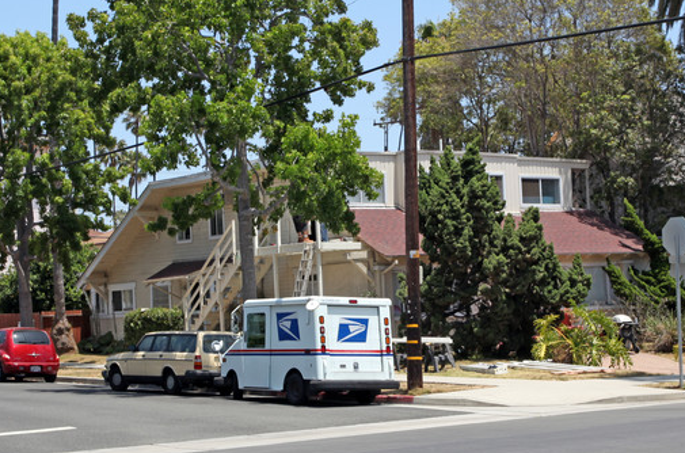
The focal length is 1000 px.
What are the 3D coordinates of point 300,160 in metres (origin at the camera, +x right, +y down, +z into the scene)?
(-1.02, -1.60, 24.35)

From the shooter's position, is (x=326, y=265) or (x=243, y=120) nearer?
(x=243, y=120)

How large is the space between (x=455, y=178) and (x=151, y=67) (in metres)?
8.81

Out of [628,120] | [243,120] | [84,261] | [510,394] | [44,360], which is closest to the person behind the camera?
[510,394]

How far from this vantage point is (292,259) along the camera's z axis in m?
33.2

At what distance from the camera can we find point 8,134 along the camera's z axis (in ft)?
113

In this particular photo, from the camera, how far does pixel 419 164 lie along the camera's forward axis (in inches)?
1298

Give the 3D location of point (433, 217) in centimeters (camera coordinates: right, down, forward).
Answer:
(246, -24, 2716)

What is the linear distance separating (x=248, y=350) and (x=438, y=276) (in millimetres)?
8046

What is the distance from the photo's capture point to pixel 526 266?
1071 inches

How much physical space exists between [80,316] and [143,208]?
778 centimetres

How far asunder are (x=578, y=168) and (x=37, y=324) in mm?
22588

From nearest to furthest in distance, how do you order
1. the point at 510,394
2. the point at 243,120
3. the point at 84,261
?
1. the point at 510,394
2. the point at 243,120
3. the point at 84,261

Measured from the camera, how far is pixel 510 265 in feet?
88.4

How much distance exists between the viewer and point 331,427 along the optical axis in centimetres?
1599

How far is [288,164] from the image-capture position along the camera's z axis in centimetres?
2448

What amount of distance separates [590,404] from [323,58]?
1191 centimetres

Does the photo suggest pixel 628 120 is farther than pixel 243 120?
Yes

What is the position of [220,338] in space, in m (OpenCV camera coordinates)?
(-2.85, 2.61, 23.31)

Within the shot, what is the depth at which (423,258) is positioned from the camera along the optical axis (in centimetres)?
2812

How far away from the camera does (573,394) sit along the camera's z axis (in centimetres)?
1951

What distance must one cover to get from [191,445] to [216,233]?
22.2 m

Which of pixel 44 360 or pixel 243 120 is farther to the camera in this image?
pixel 44 360
